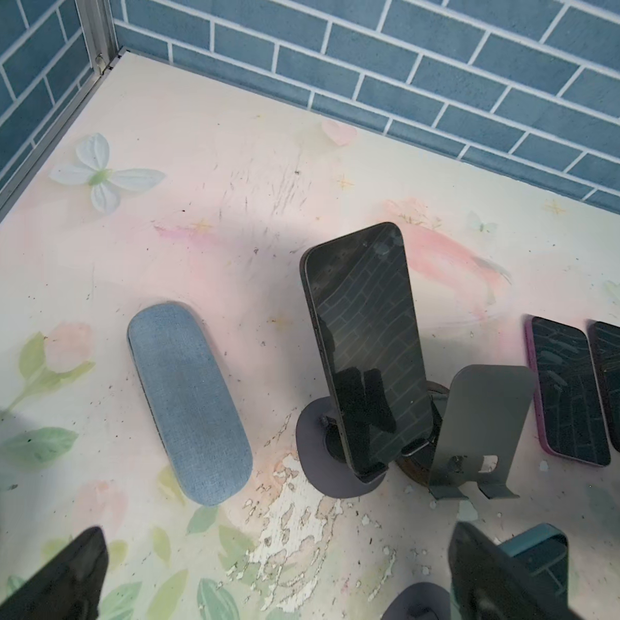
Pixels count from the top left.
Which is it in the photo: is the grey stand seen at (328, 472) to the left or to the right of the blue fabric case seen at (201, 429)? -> right
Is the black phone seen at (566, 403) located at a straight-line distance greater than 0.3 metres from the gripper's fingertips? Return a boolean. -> true
